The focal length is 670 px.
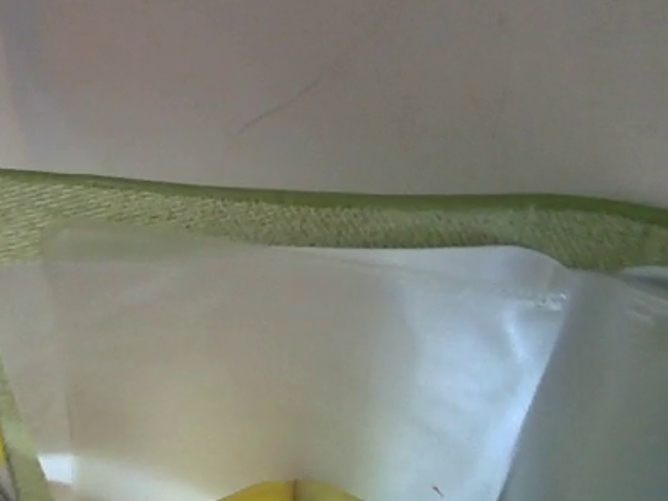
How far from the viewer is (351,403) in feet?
0.395

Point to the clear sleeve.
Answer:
(256, 380)

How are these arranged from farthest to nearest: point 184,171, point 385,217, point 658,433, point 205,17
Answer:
point 184,171 → point 205,17 → point 385,217 → point 658,433

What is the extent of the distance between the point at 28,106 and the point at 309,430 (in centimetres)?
15.6

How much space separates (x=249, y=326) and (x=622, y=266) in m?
0.072

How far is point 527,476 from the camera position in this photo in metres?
0.103

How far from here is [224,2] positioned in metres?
0.129

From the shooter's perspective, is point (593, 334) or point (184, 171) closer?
point (593, 334)

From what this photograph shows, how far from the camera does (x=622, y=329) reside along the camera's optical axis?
0.285 feet

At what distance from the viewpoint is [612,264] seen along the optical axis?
0.281ft

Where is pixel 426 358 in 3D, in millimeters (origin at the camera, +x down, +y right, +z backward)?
(17, 15, -107)

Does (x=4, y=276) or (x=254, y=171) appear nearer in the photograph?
(x=254, y=171)

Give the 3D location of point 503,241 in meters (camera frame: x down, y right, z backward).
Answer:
(-0.001, 0.023, -0.095)

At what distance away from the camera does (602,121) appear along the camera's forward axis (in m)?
0.083

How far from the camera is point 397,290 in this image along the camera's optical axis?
10.8 cm

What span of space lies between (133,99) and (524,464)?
122 mm

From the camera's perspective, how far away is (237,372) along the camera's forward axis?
139 mm

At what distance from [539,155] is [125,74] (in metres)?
0.113
